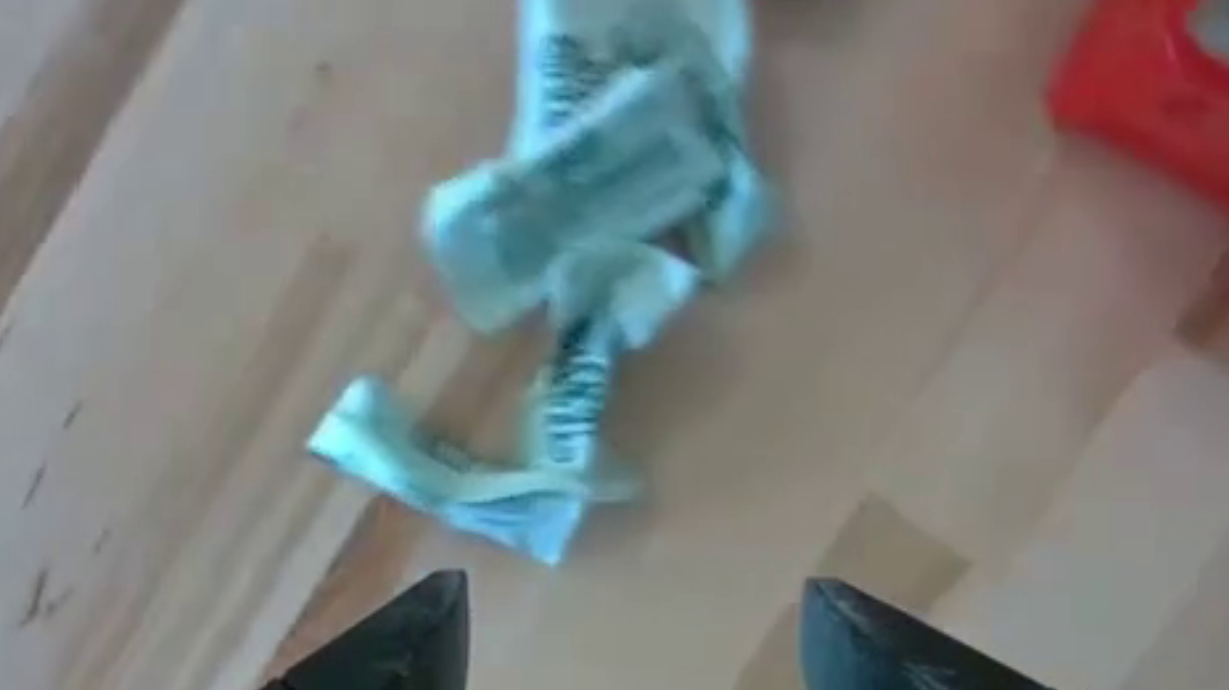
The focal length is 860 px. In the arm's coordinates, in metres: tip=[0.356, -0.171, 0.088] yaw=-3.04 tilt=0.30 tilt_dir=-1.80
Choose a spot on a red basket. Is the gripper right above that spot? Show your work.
Red basket: at (1148, 93)
Spot straight below the gripper: (578, 534)
Offset right in the picture ≈ 0.097 m
Offset up in the picture ≈ 0.084 m
Picture right, in the arm's axes = (cos(yaw), sin(yaw)) = (cos(-3.04), sin(-3.04)) = (-0.995, -0.101)
Picture up, in the arm's axes = (-sin(yaw), cos(yaw)) = (0.101, -0.995)
Move = offset right · picture right + offset up · picture up = 0.097 · (-0.995, -0.101) + 0.084 · (0.101, -0.995) = (-0.088, -0.093) m
Target = tip + move = (0.356, -0.171) + (-0.088, -0.093) = (0.268, -0.264) m
Length of the move = √((-0.088)² + (-0.093)²) = 0.128 m
Lined up (within 0.02 m)? 0.128 ≥ 0.02, so no
